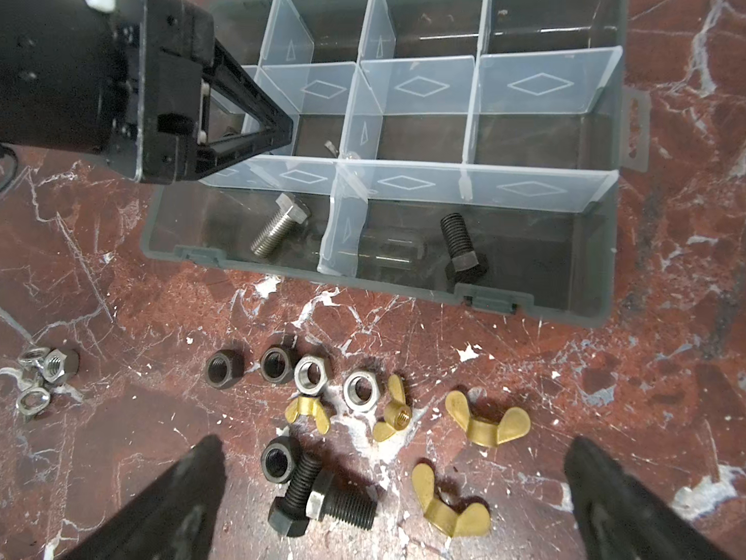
Query: Shifting the gripper to the camera's right: is that moving closer to the black screw located at 462,248?
Result: Yes.
Query: If the silver screw located at 279,232 were pushed directly away from the black screw located at 462,248, would it move to the right or left in the image?
Result: Left.
